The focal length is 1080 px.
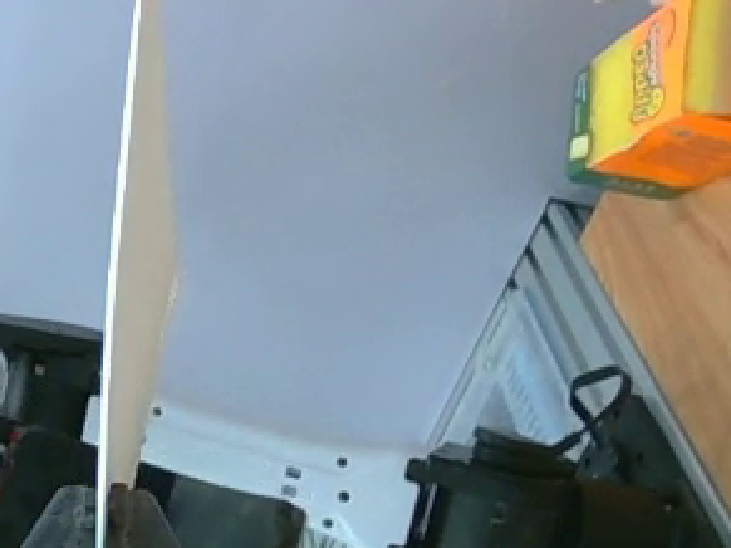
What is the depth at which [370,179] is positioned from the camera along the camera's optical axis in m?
0.840

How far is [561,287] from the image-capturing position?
826 mm

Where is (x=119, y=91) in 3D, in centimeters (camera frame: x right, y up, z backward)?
(-17.3, 12.9, -75.3)

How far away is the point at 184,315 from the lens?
2.900 ft

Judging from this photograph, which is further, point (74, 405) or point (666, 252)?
point (666, 252)

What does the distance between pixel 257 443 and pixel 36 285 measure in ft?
1.037

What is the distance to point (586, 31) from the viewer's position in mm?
801

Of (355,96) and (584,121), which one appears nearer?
(584,121)

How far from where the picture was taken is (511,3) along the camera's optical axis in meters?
0.781

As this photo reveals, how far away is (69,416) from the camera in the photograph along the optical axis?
1.942 ft

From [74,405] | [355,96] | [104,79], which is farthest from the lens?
[355,96]

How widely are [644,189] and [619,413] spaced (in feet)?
0.444

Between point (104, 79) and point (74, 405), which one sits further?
point (104, 79)

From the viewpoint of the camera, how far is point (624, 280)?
75.4 cm

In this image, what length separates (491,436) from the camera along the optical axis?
596 mm

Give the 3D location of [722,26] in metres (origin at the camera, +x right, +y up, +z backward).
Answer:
(0.171, 0.122, -0.606)

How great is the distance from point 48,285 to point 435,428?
36.9 centimetres

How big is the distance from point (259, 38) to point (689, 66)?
0.945 ft

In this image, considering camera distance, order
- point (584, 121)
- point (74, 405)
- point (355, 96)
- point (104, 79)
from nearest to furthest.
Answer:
point (74, 405), point (584, 121), point (104, 79), point (355, 96)

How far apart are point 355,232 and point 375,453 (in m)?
0.308

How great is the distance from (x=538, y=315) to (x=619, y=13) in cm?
21.4

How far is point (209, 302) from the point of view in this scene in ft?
2.882

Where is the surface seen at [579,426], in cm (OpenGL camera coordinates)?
(13.3, -10.0, -74.5)
